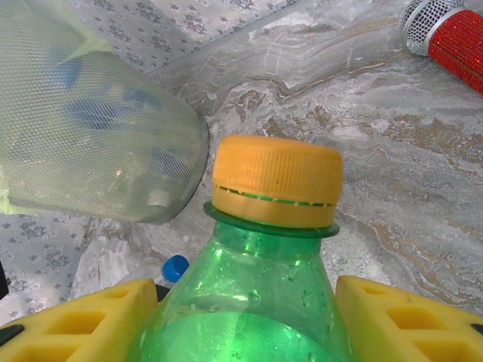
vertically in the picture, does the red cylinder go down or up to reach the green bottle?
down
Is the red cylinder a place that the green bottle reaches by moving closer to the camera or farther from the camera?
farther
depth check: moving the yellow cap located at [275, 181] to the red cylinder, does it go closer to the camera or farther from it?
farther
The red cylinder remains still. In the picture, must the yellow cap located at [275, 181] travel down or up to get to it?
up
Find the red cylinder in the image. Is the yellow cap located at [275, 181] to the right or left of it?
left
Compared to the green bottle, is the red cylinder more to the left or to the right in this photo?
right
